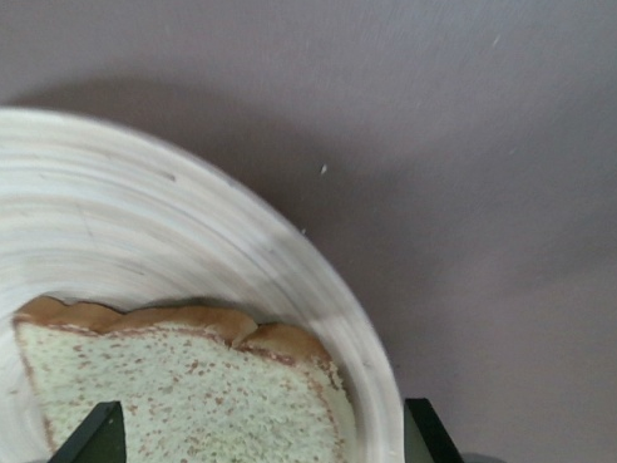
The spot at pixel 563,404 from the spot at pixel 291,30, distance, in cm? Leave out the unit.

20.9

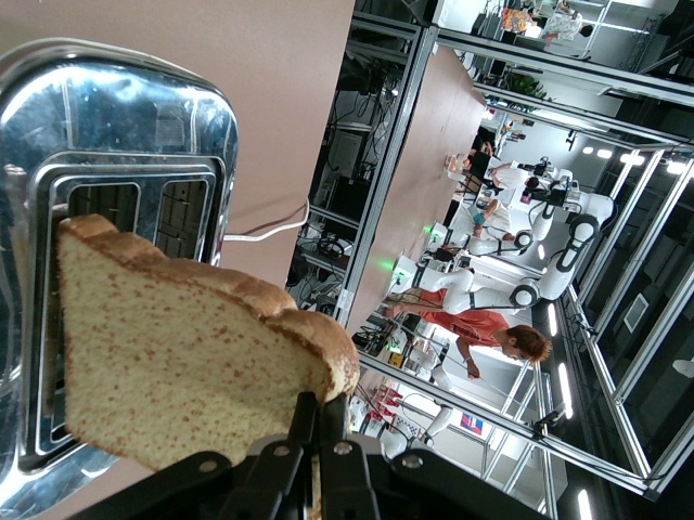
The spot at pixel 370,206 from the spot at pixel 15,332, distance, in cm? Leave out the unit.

127.6

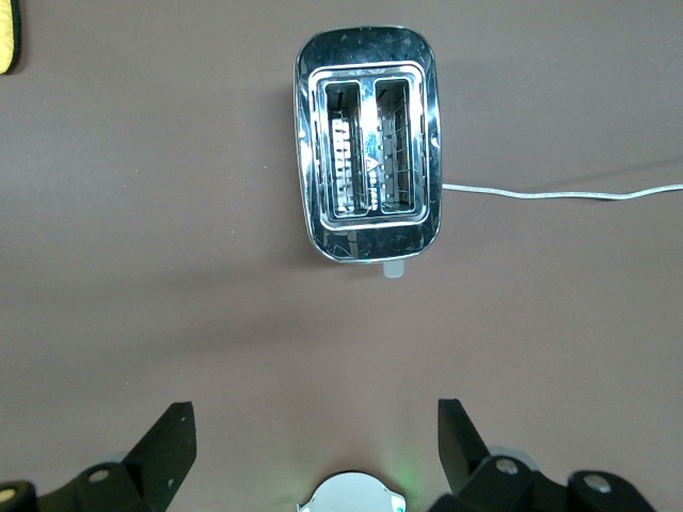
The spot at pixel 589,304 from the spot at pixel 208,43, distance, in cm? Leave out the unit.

71.1

